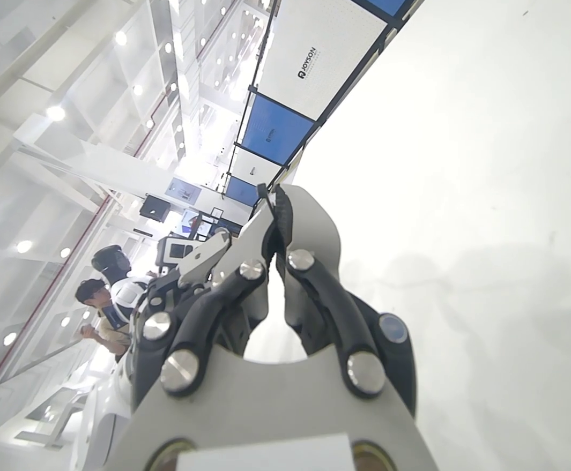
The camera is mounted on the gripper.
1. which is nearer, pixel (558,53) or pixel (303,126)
pixel (558,53)
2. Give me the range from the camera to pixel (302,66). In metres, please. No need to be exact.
2.3
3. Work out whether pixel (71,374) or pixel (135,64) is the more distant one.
pixel (71,374)
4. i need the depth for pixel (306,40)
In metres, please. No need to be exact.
2.1
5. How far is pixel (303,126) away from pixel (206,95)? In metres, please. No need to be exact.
5.7
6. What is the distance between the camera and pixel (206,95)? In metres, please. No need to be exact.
7.1
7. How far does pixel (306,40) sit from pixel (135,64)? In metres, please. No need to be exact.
6.5
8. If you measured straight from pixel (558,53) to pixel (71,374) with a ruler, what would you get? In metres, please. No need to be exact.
9.9
